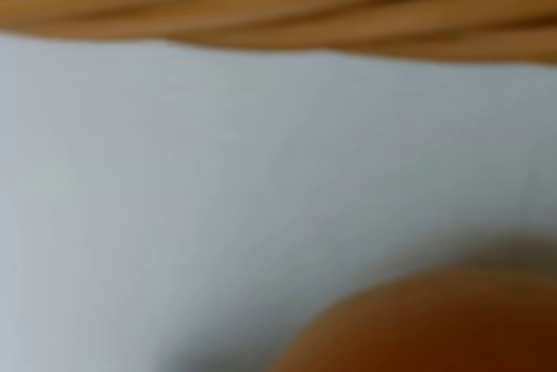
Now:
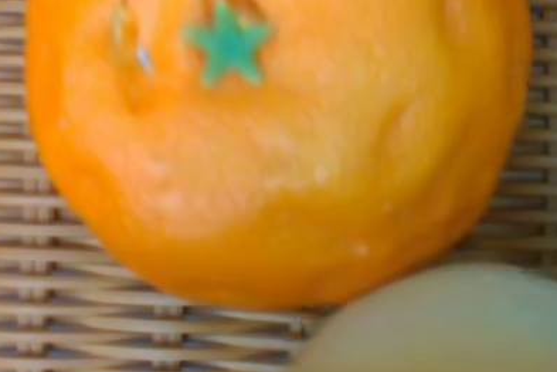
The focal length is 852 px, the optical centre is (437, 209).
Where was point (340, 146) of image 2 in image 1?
out of view
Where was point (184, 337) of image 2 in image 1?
out of view
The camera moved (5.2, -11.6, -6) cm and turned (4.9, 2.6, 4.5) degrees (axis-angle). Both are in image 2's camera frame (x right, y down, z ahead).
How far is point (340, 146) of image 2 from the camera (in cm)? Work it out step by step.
Match in image 1: out of view, so can't triangulate
Depth by eye: about 10.8 cm
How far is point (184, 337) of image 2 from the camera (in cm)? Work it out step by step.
Match in image 1: out of view, so can't triangulate
Depth by eye: about 16.8 cm
